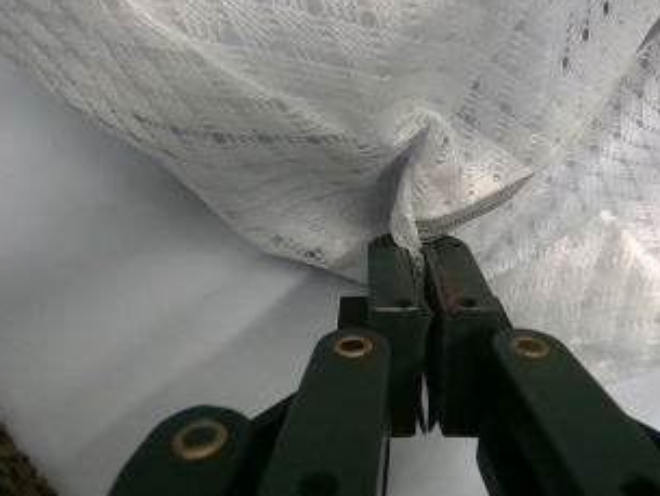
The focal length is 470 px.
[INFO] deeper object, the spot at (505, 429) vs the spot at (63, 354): The spot at (63, 354)
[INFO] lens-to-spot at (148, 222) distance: 11.4 cm
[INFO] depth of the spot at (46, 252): 11.0 cm
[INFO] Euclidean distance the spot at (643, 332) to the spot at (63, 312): 12.0 cm
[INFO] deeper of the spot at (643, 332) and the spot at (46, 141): The spot at (46, 141)
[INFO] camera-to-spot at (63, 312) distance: 10.6 cm
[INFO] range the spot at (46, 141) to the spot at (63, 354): 5.1 cm
